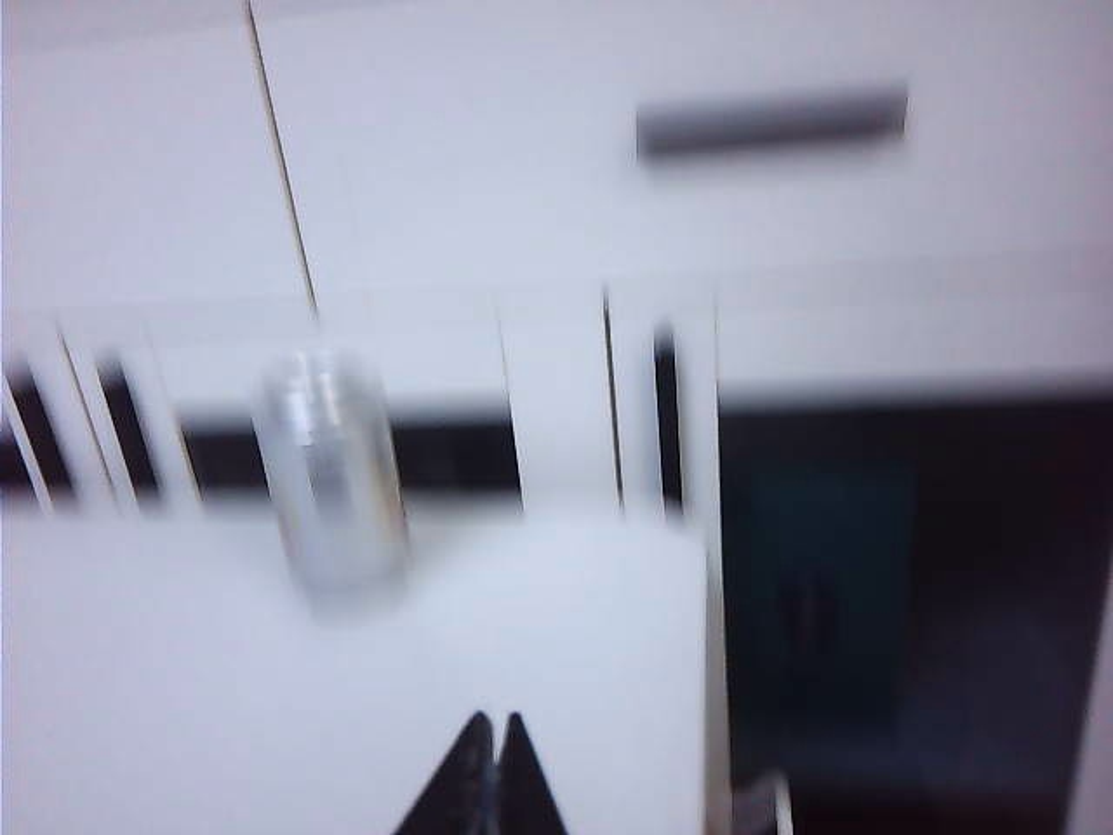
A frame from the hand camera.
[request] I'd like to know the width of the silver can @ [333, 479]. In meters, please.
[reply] 0.06m
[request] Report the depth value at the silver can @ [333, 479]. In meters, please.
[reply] 0.39m
